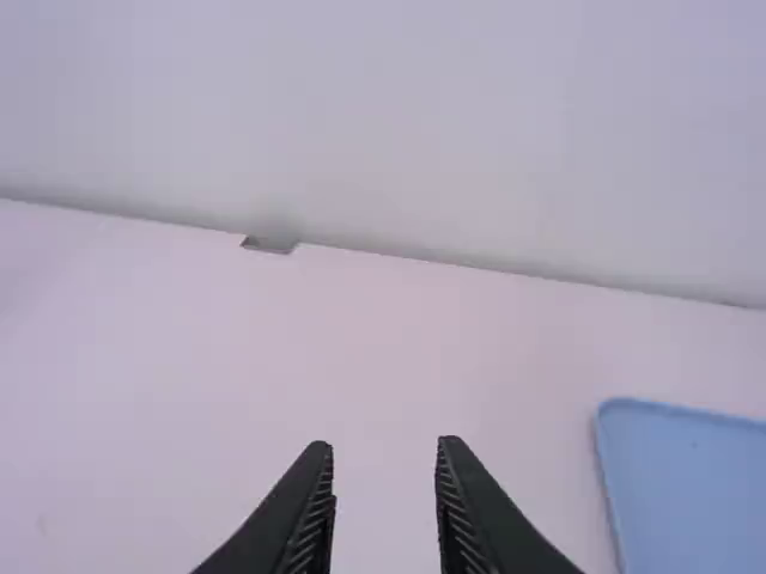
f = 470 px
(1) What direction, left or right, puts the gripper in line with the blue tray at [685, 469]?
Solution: The answer is right.
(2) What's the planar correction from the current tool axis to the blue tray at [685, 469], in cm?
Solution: It's 23.7cm to the right and 21.4cm down.
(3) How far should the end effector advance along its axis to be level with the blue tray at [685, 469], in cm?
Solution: Around 20.1cm to go.
